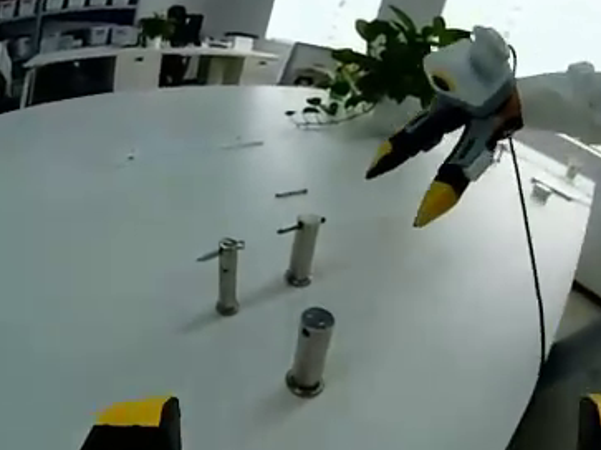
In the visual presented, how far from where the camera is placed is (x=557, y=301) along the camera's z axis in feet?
1.152

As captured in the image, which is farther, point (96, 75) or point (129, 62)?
point (96, 75)

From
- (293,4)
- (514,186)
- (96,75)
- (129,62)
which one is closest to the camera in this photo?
(514,186)

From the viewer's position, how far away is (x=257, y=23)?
4.056 metres

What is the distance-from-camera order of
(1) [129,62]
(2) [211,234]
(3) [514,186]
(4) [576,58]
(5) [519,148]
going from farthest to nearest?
(1) [129,62] > (4) [576,58] > (5) [519,148] > (3) [514,186] > (2) [211,234]

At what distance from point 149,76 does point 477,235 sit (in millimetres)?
2827

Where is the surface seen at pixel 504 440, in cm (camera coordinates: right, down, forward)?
(14.1, 15.8, 18.7)

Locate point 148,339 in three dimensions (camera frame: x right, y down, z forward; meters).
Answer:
(-0.117, 0.081, 0.235)

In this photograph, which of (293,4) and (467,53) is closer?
(467,53)

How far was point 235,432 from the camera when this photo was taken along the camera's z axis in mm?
185

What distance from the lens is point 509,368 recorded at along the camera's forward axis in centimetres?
25.2

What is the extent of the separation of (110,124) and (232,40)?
3.322 m

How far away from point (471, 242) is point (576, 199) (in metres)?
0.781

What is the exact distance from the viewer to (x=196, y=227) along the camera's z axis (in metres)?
0.373

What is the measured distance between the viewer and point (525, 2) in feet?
5.711

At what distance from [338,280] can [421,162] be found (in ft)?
1.672

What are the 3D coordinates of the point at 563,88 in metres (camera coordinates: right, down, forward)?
(0.256, -0.148, 0.262)

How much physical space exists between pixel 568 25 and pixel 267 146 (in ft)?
7.781

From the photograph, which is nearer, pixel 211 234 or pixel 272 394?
pixel 272 394

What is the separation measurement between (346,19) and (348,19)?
0.020 metres

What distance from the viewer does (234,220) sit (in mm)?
397

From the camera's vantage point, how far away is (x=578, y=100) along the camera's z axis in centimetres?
25.4

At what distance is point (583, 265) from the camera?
5.782ft
